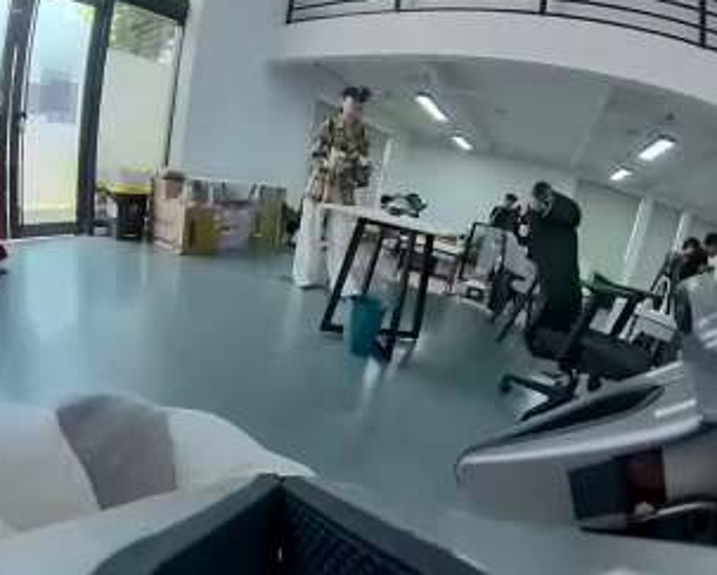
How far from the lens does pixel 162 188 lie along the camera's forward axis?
297.3 cm

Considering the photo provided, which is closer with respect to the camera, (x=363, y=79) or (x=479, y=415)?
(x=479, y=415)

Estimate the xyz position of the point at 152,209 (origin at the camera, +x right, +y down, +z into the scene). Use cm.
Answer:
(-196.4, -79.6, 306.9)

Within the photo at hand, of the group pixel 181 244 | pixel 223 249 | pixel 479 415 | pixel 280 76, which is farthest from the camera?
pixel 280 76

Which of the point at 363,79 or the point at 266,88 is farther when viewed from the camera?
the point at 363,79

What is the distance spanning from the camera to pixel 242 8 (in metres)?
3.30

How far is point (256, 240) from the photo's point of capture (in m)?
4.21

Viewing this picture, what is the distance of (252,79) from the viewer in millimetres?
3749

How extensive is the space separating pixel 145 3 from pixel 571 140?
5.54 m

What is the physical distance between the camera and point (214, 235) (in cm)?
318.5

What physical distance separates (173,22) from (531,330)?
413.3 cm

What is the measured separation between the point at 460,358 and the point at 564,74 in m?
2.64

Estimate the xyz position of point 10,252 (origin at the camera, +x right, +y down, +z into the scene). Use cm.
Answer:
(-268.4, -32.6, 198.4)

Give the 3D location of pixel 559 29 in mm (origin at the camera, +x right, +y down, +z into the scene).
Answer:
(1803, -2156, 2638)

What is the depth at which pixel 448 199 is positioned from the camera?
627.2cm

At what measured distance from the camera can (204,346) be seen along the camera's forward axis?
1552 millimetres

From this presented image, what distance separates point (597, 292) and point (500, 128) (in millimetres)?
4938

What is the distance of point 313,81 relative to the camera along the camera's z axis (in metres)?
4.66

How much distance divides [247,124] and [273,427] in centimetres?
378.9

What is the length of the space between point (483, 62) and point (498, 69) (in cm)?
43.0

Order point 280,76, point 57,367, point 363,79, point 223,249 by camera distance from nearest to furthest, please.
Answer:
1. point 57,367
2. point 223,249
3. point 280,76
4. point 363,79

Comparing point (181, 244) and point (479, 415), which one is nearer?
point (479, 415)

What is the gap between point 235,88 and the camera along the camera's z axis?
3592 mm
